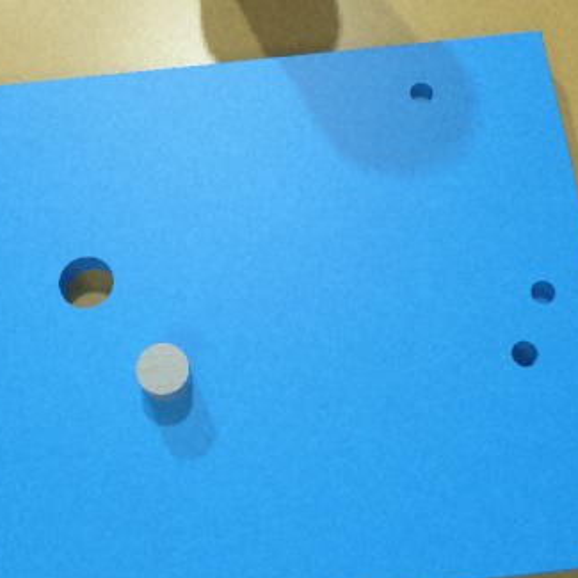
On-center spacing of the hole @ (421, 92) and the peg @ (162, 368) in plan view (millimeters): 123
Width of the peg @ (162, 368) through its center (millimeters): 15
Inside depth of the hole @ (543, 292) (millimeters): 5
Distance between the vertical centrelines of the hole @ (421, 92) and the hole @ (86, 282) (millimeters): 123
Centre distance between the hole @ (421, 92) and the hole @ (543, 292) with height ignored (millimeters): 75
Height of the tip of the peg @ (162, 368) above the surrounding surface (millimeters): 10
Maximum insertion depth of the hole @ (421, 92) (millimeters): 4
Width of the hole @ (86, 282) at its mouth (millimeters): 17
